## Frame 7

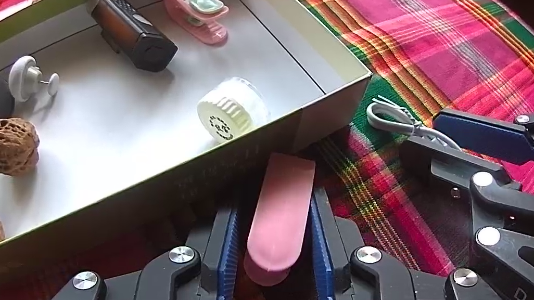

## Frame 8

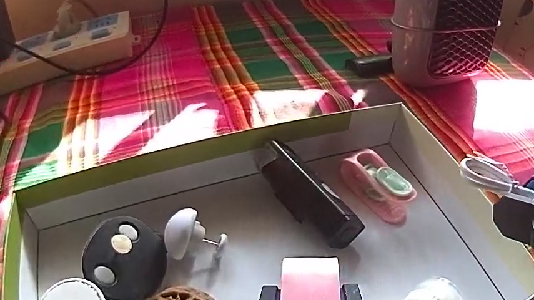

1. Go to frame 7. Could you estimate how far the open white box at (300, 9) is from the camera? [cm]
Approximately 15.4 cm.
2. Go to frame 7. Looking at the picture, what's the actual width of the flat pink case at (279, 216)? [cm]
Maybe 1.8 cm.
